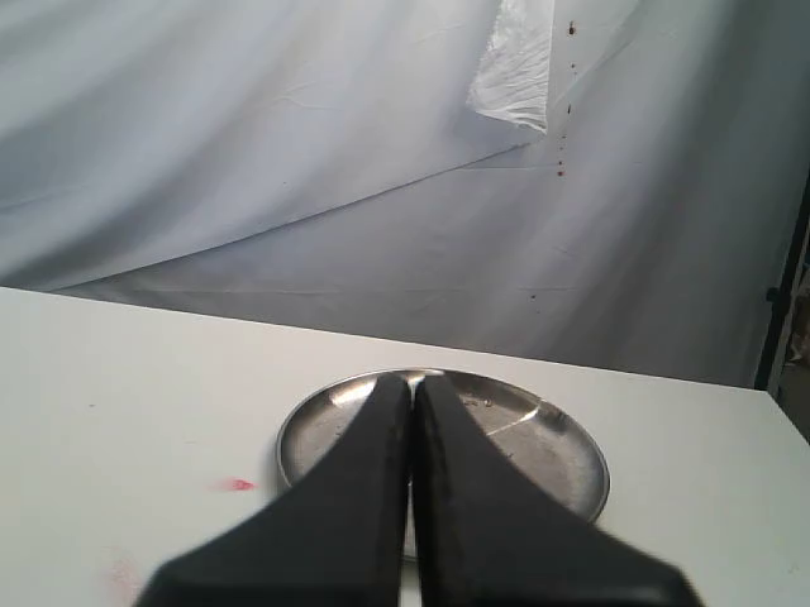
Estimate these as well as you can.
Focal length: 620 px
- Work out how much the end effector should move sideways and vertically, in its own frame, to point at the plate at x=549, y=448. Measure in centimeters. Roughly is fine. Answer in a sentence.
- Shift 13 cm to the right and 25 cm down.
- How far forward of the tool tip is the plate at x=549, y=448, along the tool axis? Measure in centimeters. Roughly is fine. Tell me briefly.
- 35 cm.
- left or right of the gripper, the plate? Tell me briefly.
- Right, judging by the image.
